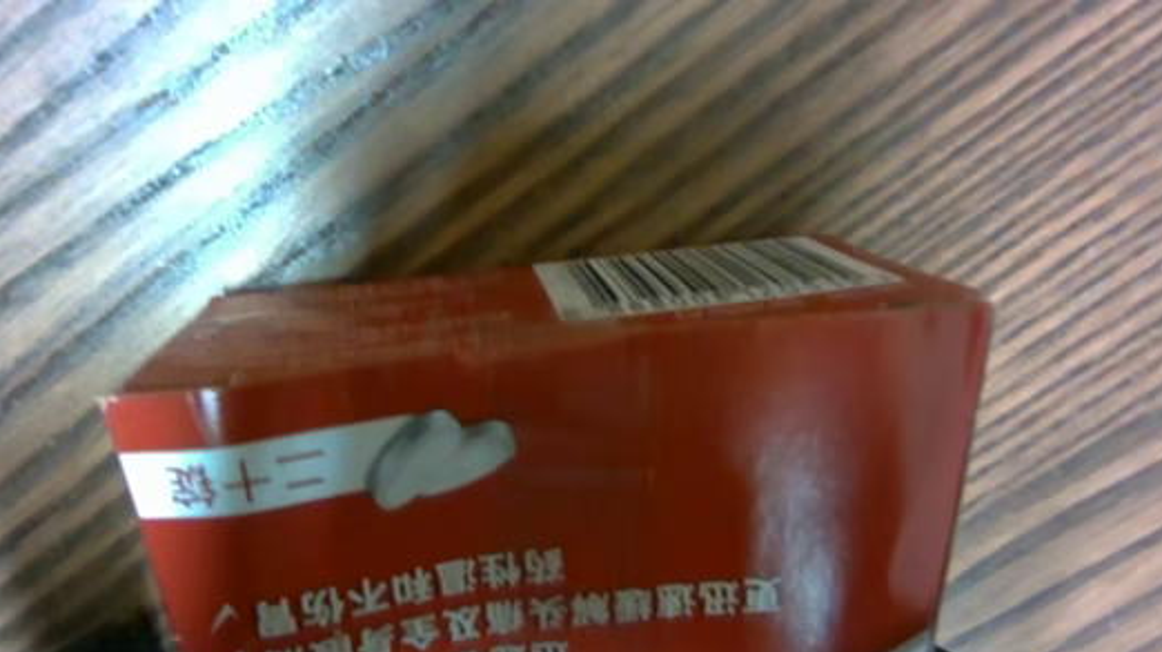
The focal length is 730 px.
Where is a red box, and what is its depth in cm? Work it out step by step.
Location: (544, 497)
Edge pixels: (141, 518), (953, 518)
Apparent size = 953 − 141 = 812 px
Physical size ≈ 7.0 cm
Distance from the camera = focal length × physical size ÷ apparent size = 730 × 7.0 ÷ 812 = 6.3 cm
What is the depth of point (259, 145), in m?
0.077
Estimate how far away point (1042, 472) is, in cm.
9.8
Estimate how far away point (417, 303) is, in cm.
7.2
